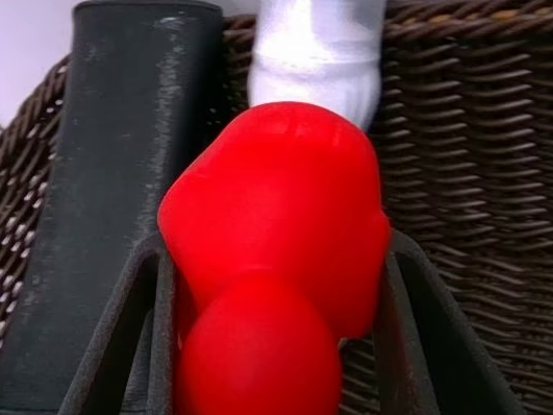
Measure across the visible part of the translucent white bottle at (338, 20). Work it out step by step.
Physical size ≈ 4.0 cm
Edges: (258, 14), (383, 24)
Size in pixels = √((383 - 258)² + (24 - 14)²) = 125 px
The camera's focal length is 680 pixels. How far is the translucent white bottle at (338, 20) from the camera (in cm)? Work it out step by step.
Depth = focal length × physical size / size in pixels = 680 × 4.0 / 125 = 21.8 cm
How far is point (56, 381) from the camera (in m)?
0.230
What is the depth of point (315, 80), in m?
0.209
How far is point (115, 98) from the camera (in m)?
0.259
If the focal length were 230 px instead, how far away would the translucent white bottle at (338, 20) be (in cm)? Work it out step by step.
Depth = focal length × physical size / size in pixels = 230 × 4.0 / 125 = 7.4 cm
